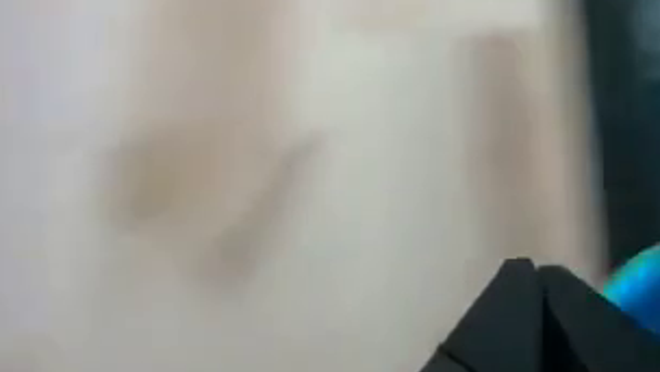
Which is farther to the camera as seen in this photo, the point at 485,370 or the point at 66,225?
the point at 66,225

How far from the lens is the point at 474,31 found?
168 mm

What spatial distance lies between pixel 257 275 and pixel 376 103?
0.152ft

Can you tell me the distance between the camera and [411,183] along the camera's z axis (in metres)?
0.157

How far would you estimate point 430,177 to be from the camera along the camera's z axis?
0.518 feet

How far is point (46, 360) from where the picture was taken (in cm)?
14.5

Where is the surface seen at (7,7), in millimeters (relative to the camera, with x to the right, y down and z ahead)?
(-67, -38, 164)

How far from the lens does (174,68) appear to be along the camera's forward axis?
6.39 inches

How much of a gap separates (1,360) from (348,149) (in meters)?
0.077

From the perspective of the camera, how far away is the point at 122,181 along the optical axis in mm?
155

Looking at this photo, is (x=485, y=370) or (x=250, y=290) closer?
(x=485, y=370)

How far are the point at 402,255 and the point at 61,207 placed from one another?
0.069m

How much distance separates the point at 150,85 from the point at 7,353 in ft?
0.193

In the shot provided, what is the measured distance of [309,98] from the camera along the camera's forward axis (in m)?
0.162

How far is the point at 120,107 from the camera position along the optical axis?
159 mm

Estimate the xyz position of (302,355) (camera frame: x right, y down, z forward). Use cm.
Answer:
(-0.5, 3.4, 14.6)

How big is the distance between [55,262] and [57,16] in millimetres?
53

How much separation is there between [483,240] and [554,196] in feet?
0.068

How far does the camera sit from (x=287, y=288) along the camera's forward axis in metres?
0.150

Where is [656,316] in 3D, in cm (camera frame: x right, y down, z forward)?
(4.0, 1.6, 8.2)

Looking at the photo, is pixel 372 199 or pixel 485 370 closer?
pixel 485 370
